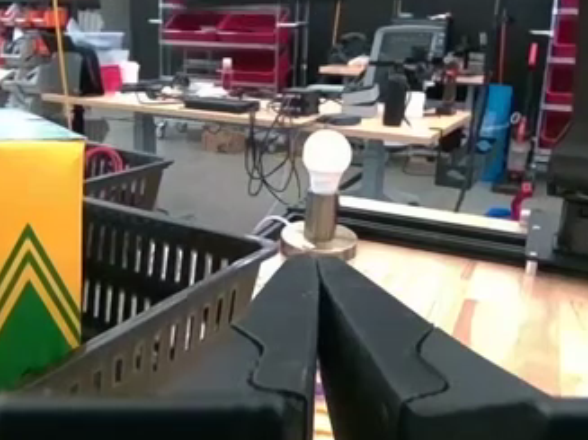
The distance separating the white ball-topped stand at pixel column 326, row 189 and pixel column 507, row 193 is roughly 3.121m.
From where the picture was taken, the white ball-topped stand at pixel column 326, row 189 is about 0.711m away.
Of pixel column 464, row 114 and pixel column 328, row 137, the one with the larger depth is pixel column 464, row 114.
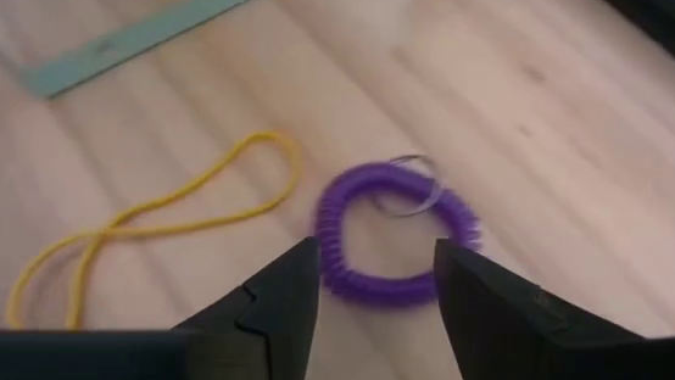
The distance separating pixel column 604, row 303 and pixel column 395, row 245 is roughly 0.073m.
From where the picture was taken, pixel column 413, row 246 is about 0.128m away.
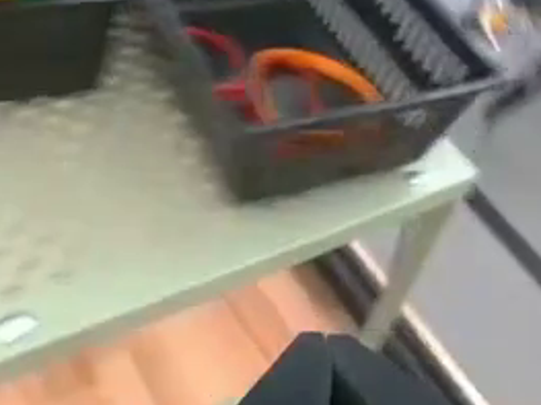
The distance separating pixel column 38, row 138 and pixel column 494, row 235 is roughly 1.586m.
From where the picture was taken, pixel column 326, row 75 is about 0.313m away.
